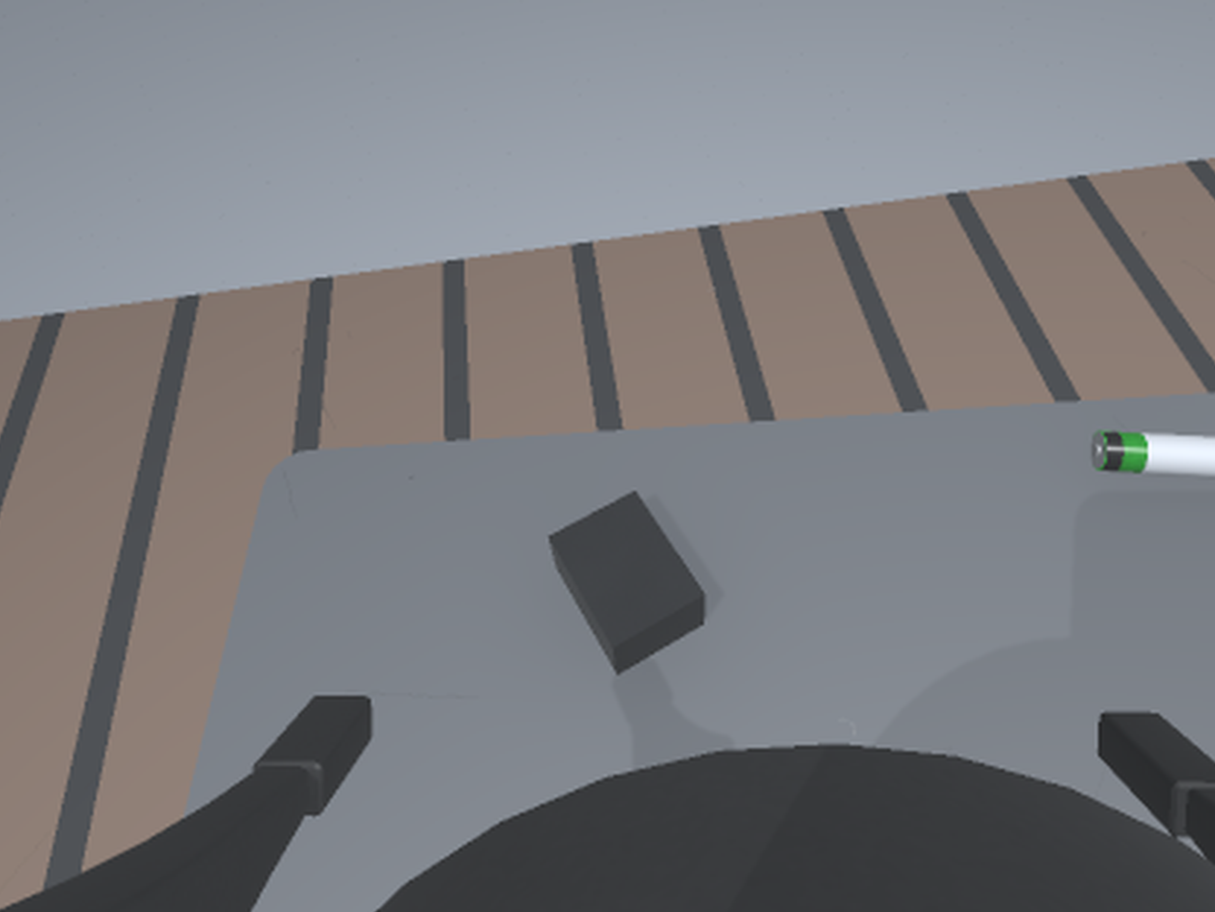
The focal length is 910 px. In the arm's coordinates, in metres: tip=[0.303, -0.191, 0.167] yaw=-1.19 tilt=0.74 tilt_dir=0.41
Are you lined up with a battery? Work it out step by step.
Battery: pixel (1172, 454)
Where the gripper would land, going straight down: (712, 884)
Gap right in the picture ~ 0.163 m
Gap up in the picture ~ 0.132 m
Picture right, in the arm's axes = (cos(yaw), sin(yaw)) = (cos(-1.19), sin(-1.19)) = (0.372, -0.928)
Picture up, in the arm's axes = (-sin(yaw), cos(yaw)) = (0.928, 0.372)
Move = gap right * picture right + gap up * picture up = 0.163 * (0.372, -0.928) + 0.132 * (0.928, 0.372) = (0.183, -0.102) m
Target = tip + move = (0.303, -0.191) + (0.183, -0.102) = (0.486, -0.293) m
Distance to move = sqrt(0.183**2 + (-0.102)**2) = 0.210 m
Lined up (within 0.02 m)? 0.210 >= 0.02, so no
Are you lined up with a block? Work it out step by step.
Block: pixel (629, 580)
Where the gripper would land, going straight down: (712, 884)
Gap right in the picture ~ -0.024 m
Gap up in the picture ~ 0.080 m
Picture right, in the arm's axes = (cos(yaw), sin(yaw)) = (cos(-1.19), sin(-1.19)) = (0.372, -0.928)
Picture up, in the arm's axes = (-sin(yaw), cos(yaw)) = (0.928, 0.372)
Move = gap right * picture right + gap up * picture up = -0.024 * (0.372, -0.928) + 0.080 * (0.928, 0.372) = (0.065, 0.052) m
Target = tip + move = (0.303, -0.191) + (0.065, 0.052) = (0.368, -0.139) m
Distance to move = sqrt(0.065**2 + 0.052**2) = 0.083 m
Lined up (within 0.02 m)? 0.083 >= 0.02, so no
